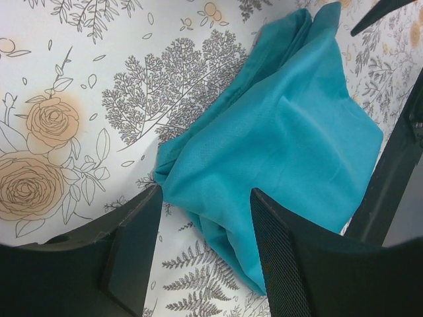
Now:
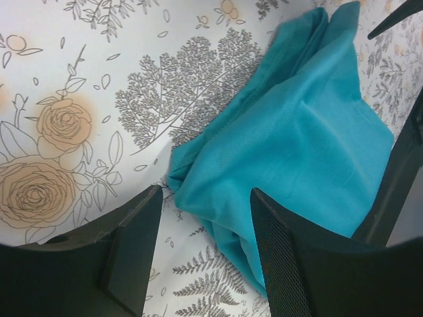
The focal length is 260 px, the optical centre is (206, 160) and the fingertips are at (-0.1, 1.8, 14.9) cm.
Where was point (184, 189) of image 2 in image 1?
[169, 182]
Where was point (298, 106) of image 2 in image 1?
[279, 102]
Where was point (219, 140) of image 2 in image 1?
[202, 134]
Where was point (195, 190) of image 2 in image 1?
[180, 184]
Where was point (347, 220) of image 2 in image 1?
[336, 215]
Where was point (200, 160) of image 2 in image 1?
[183, 154]
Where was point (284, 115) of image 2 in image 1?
[265, 110]
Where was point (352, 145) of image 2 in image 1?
[339, 141]
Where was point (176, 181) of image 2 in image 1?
[163, 176]
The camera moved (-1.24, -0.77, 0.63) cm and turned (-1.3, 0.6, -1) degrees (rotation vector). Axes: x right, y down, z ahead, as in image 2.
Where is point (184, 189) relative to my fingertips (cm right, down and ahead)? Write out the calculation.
Match in image 1: (169, 182)
Lens distortion: small
Corrected for the turn = (169, 182) rotated by (1.3, -0.6, 1) degrees = (166, 175)
Shift in x = 166 − 184 = -18 px
Pixels from centre = 166 − 206 = -40 px
Depth = (focal length × move right − pixels from centre × move ahead) / shift = (260 × (-1.24) − (-40) × 0.63) / (-18) = (-322.4 − (-25.2)) / (-18) = -297.2 / (-18) = 16.5 cm
Right of the camera = (x − centre x) × depth / focal length = (184 − 206) × 16.5 / 260 = -1.4 cm
Down from the camera = (y − centre y) × depth / focal length = (189 − 160) × 16.5 / 260 = 1.8 cm
Offset = (right, down, depth) − fingertips = (-1.4, 1.8, 16.5) − (-0.1, 1.8, 14.9) = (-1.3, 0.0, 1.6) cm
Between the fingers? maybe
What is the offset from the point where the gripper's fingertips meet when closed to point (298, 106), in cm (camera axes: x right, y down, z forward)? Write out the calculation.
Match in image 1: (279, 102)
Lens distortion: small
Corrected for the turn = (279, 102) rotated by (1.3, -0.6, 1) degrees = (278, 97)
Shift in x = 278 − 298 = -20 px
Pixels from centre = 278 − 206 = 72 px
Depth = (focal length × move right − pixels from centre × move ahead) / shift = (260 × (-1.24) − 72 × 0.63) / (-20) = (-322.4 − 45.36) / (-20) = -367.76 / (-20) = 18.4 cm
Right of the camera = (x − centre x) × depth / focal length = (298 − 206) × 18.4 / 260 = 6.5 cm
Down from the camera = (y − centre y) × depth / focal length = (106 − 160) × 18.4 / 260 = -3.8 cm
Offset = (right, down, depth) − fingertips = (6.5, -3.8, 18.4) − (-0.1, 1.8, 14.9) = (6.6, -5.6, 3.5) cm
Between the fingers? no
